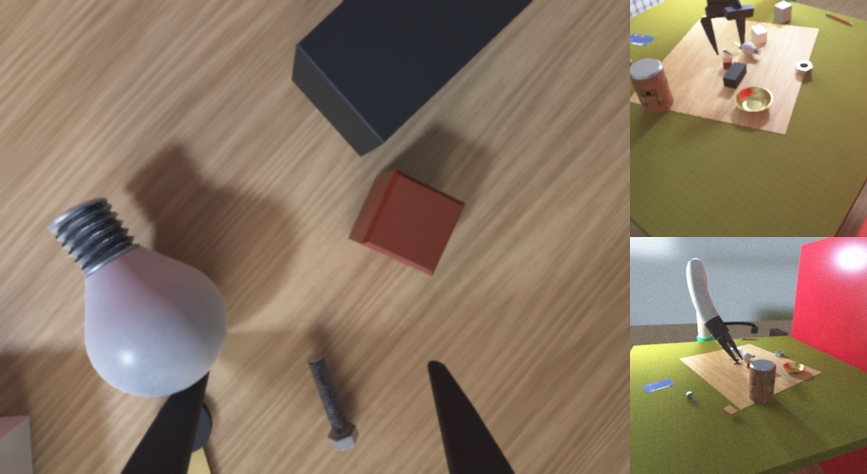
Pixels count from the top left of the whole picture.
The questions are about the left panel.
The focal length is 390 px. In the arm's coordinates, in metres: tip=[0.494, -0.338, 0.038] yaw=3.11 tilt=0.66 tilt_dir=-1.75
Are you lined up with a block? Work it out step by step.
Block: at (407, 220)
Spot straight below the gripper: (315, 351)
Error right in the picture: about 0.025 m
Error up in the picture: about 0.047 m
Picture right, in the arm's axes = (cos(yaw), sin(yaw)) = (cos(3.11), sin(3.11)) = (-1.000, 0.032)
Picture up, in the arm's axes = (-sin(yaw), cos(yaw)) = (-0.032, -1.000)
Move = error right * picture right + error up * picture up = 0.025 * (-1.000, 0.032) + 0.047 * (-0.032, -1.000) = (-0.027, -0.046) m
Goal = tip + move = (0.494, -0.338) + (-0.027, -0.046) = (0.467, -0.384) m
Length of the move = sqrt((-0.027)^2 + (-0.046)^2) = 0.053 m
Lined up (within 0.02 m)? 0.053 >= 0.02, so no
